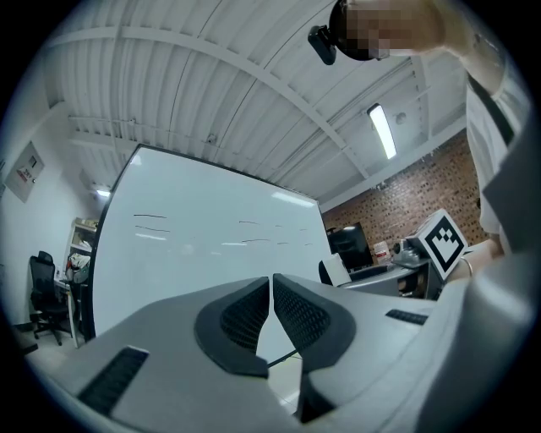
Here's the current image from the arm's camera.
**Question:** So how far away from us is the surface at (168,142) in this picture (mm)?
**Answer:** Approximately 1361 mm.

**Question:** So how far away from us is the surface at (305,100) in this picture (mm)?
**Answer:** Approximately 1165 mm.

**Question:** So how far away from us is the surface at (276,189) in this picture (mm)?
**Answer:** Approximately 765 mm.

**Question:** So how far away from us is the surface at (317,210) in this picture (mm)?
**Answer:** Approximately 952 mm.

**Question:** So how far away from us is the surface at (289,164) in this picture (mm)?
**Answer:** Approximately 2079 mm.

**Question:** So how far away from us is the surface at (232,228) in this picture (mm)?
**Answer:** Approximately 490 mm.

